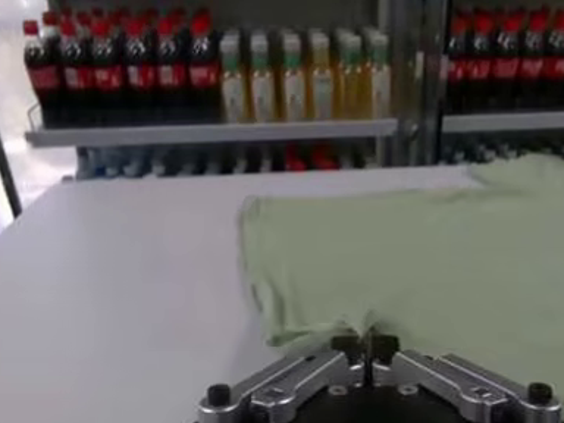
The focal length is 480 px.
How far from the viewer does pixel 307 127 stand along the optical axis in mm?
1196

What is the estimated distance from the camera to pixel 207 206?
632 millimetres

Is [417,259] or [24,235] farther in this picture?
[24,235]

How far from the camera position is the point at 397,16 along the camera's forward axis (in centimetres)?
113.0

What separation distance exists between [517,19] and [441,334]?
107.4cm

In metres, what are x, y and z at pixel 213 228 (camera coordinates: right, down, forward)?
(-0.078, 0.020, 0.578)

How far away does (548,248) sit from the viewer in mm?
492

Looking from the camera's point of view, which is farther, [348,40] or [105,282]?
[348,40]

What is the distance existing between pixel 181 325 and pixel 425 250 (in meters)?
0.26

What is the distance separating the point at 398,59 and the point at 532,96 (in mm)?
389

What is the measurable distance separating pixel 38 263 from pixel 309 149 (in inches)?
36.76

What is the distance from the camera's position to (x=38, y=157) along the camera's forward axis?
181.2 centimetres

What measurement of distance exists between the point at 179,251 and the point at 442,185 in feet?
1.20

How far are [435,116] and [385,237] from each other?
678 millimetres

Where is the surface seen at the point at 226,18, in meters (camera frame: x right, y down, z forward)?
(-0.151, -0.545, 1.399)

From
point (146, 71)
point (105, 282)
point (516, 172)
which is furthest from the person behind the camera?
point (146, 71)

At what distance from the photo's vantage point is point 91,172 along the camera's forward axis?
138.8 centimetres

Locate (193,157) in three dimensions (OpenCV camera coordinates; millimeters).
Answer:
(-250, -153, 1428)

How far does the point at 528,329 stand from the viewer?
37.6cm

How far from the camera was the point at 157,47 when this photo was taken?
3.766 feet

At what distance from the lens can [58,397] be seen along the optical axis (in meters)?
0.36

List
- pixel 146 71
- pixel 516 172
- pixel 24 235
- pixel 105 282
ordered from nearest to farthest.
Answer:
pixel 105 282 → pixel 24 235 → pixel 516 172 → pixel 146 71
